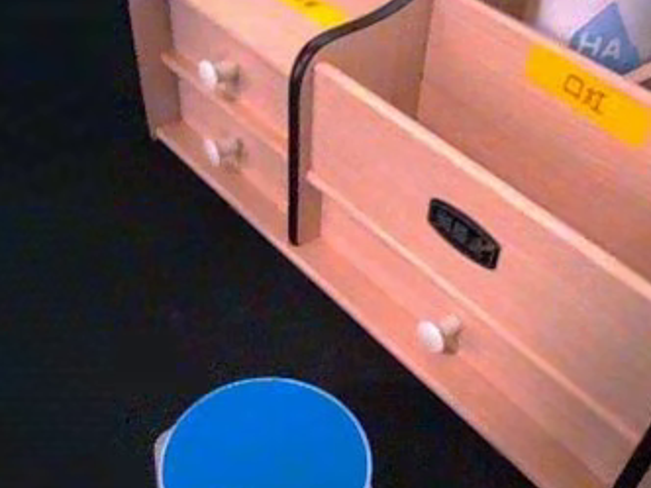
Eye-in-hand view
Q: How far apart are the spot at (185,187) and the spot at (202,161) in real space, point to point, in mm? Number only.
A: 15
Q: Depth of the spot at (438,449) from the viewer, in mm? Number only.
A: 264
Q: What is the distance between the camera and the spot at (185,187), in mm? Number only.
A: 365
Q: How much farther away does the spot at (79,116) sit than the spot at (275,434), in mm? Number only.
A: 203
